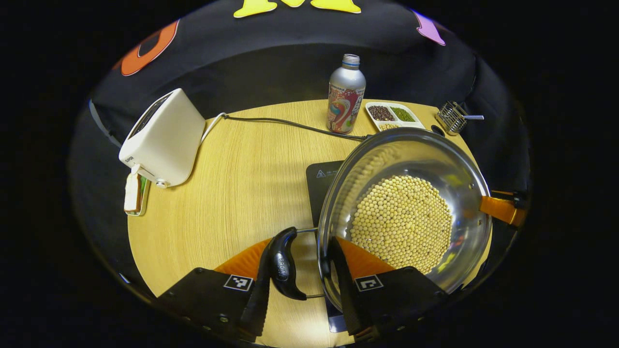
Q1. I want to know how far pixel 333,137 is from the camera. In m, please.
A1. 0.259 m

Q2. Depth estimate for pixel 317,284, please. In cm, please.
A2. 15.7 cm

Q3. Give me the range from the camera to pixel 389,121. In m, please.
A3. 0.269 m

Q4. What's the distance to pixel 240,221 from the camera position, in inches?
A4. 7.5 in

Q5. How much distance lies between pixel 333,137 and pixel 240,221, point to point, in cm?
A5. 21.4 cm

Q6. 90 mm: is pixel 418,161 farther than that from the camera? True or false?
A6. True

